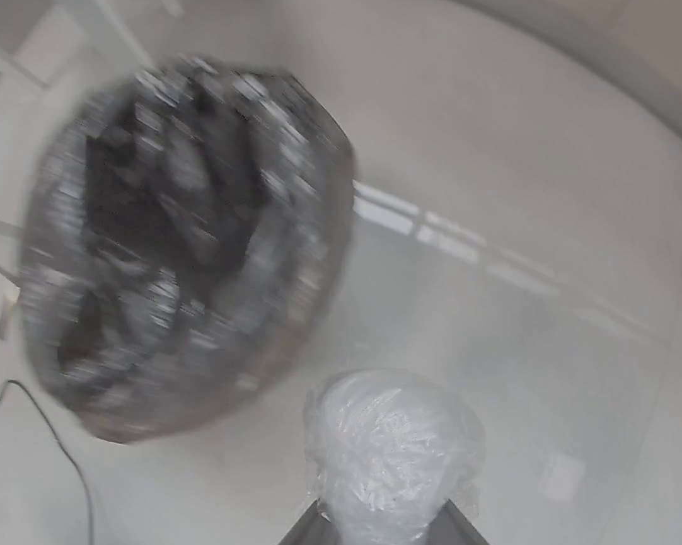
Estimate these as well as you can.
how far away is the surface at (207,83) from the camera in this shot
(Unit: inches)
7.3

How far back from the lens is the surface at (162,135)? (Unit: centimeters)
19.3

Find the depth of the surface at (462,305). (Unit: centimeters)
40.8

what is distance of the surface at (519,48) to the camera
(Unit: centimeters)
47.9

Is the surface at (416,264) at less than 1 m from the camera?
yes

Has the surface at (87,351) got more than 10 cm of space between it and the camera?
yes

